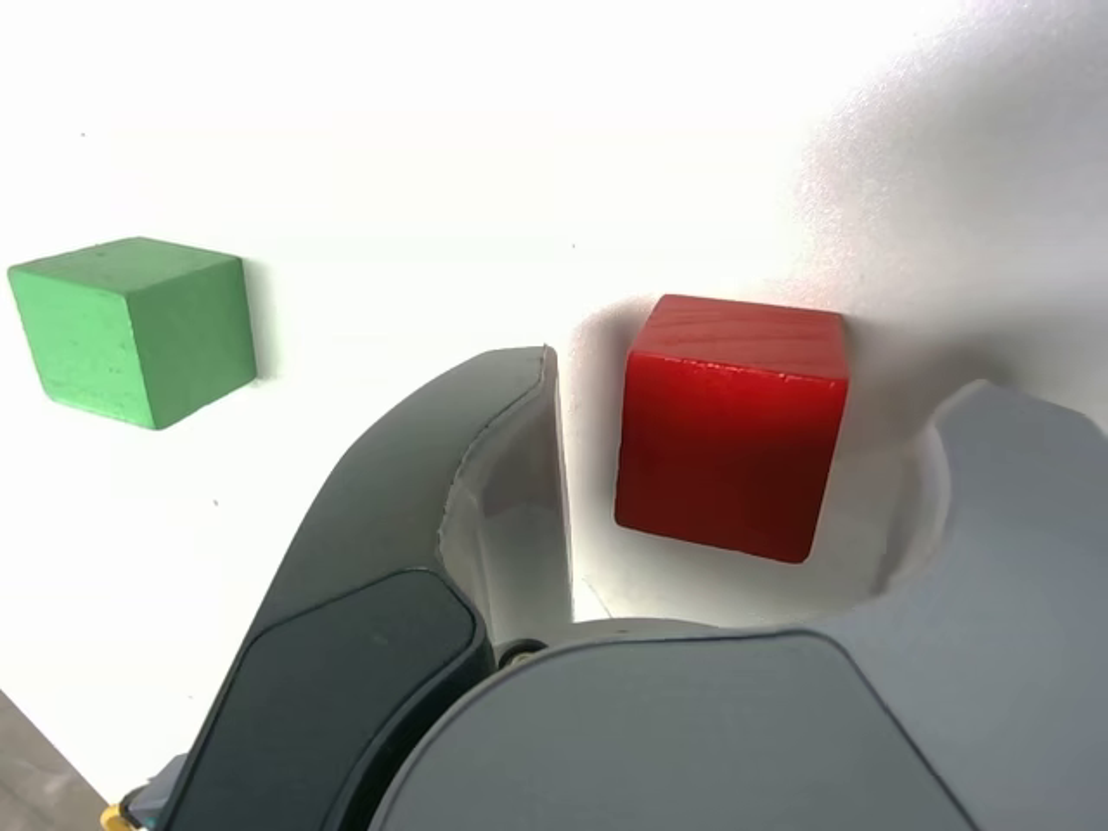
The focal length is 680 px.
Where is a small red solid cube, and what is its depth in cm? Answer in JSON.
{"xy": [729, 423], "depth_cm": 12.6}
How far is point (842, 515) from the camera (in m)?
0.170
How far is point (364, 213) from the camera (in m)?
0.177
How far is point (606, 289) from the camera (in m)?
0.165
